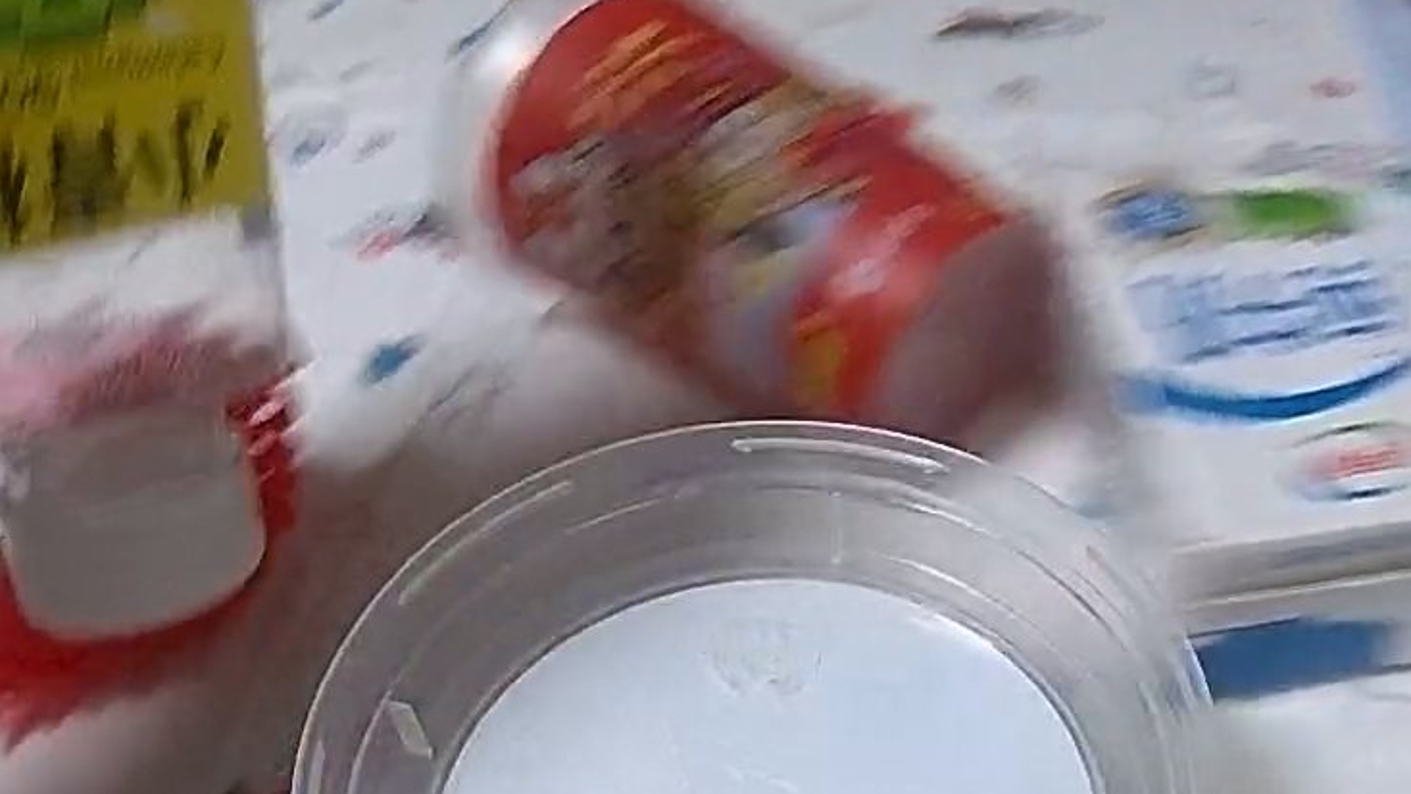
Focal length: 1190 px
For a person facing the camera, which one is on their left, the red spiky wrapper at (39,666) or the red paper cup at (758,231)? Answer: The red paper cup.
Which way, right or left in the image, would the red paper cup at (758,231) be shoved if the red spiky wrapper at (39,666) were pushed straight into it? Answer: Right.
